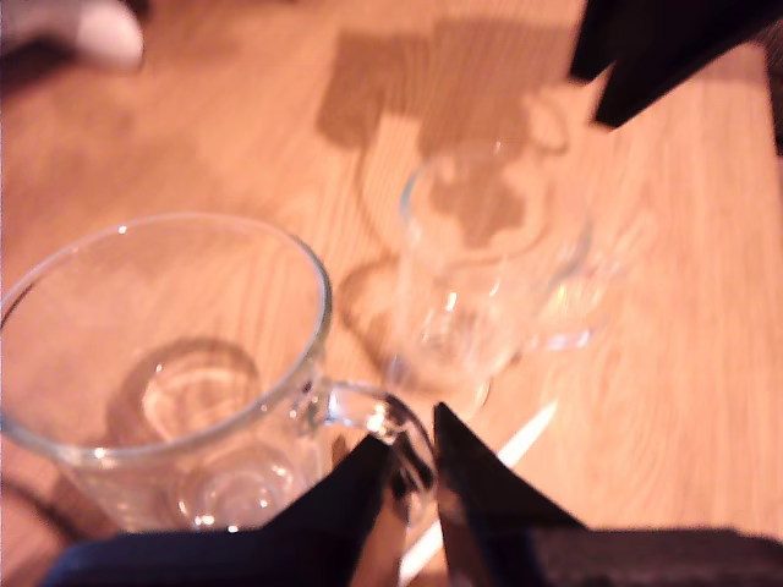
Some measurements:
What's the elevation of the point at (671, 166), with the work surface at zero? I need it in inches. 0.0 inches
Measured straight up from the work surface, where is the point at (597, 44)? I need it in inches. 4.9 inches
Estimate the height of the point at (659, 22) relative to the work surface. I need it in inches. 6.1 inches
